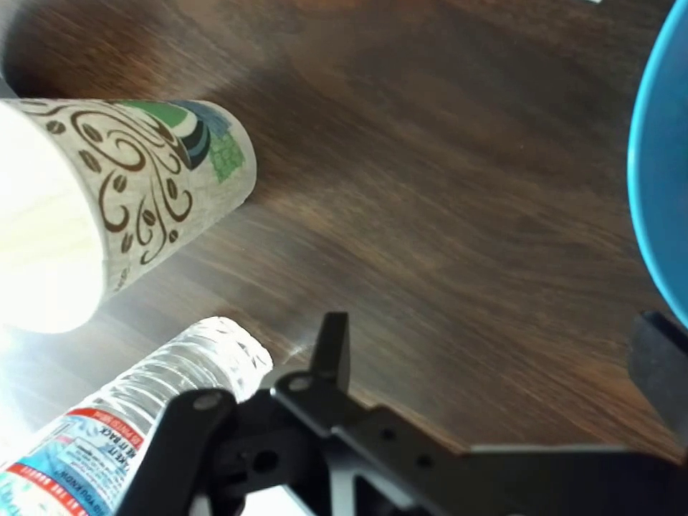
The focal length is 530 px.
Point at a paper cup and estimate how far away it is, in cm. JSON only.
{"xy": [85, 183], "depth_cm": 16.8}
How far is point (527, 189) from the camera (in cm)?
23.1
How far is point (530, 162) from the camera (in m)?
0.23
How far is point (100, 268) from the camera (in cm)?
17.5
